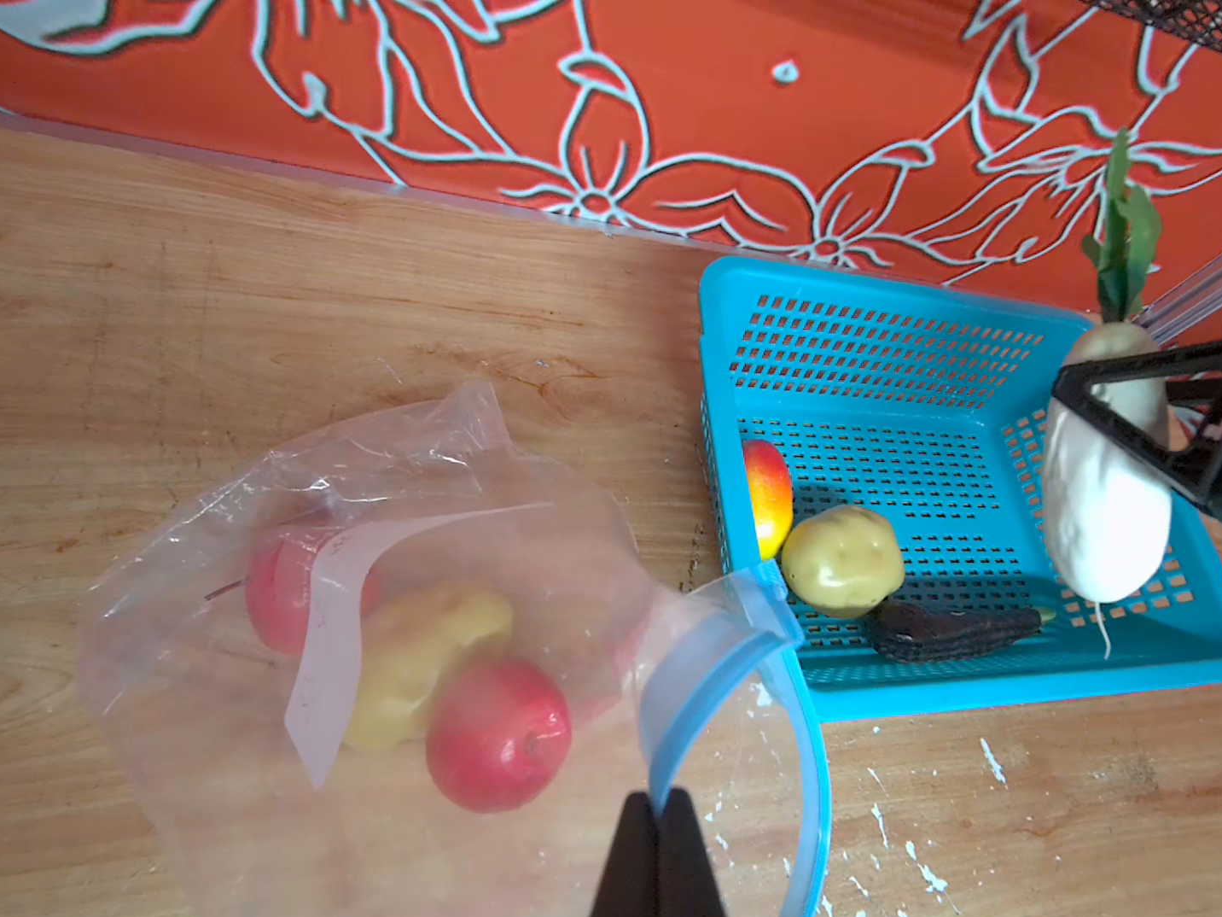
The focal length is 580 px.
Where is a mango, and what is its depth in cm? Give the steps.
Position in the image: (768, 496)
Opposite edges: (763, 441), (780, 545)
Span in the image = sqrt((780 - 763)^2 + (545 - 441)^2) = 105 px
True span: about 6.6 cm
Distance = focal length * true span / span in the image = 580 * 6.6 / 105 = 36.5 cm
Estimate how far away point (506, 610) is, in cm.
30.7
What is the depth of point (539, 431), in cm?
40.2
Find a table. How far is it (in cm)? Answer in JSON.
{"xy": [43, 310], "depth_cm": 34.0}
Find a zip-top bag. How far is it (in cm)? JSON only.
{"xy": [219, 603], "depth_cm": 30.6}
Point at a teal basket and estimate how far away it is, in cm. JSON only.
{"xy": [883, 289], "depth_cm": 39.8}
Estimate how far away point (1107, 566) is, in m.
0.283
